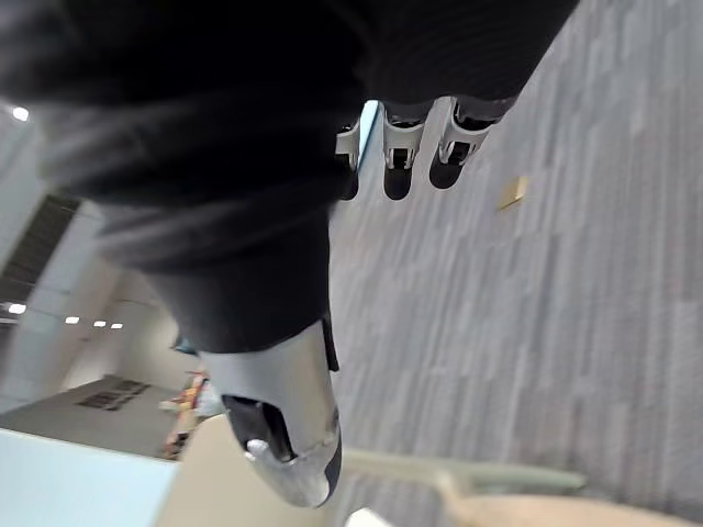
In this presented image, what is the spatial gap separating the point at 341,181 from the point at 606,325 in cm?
87.6

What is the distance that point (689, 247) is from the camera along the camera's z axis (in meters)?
0.619

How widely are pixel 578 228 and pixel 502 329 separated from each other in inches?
13.20

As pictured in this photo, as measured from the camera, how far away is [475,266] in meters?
1.188

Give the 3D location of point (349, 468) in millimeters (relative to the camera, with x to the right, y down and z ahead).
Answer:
(9, 233, 404)

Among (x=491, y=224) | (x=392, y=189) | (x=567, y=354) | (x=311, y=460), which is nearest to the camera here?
(x=311, y=460)

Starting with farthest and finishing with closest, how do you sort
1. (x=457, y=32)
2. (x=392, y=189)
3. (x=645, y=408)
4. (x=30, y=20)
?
1. (x=645, y=408)
2. (x=392, y=189)
3. (x=457, y=32)
4. (x=30, y=20)

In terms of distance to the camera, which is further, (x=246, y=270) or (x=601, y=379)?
(x=601, y=379)

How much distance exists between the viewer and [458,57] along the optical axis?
67 mm

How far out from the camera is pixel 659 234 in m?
0.678

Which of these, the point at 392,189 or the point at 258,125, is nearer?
the point at 258,125

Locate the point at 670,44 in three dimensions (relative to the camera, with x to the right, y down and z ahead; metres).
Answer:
(0.797, -0.563, 0.775)

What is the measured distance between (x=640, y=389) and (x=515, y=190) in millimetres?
719

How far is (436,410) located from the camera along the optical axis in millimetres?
1133

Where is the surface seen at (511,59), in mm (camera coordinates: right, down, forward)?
(37, -48, 73)

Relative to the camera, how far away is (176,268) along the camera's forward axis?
0.156ft

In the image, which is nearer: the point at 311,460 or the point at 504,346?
the point at 311,460

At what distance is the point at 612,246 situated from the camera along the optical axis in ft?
2.500

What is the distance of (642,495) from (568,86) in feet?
3.674

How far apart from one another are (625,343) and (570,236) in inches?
12.39

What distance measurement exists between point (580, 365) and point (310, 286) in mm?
885

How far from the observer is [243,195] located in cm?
4.6

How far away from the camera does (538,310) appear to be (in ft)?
2.904
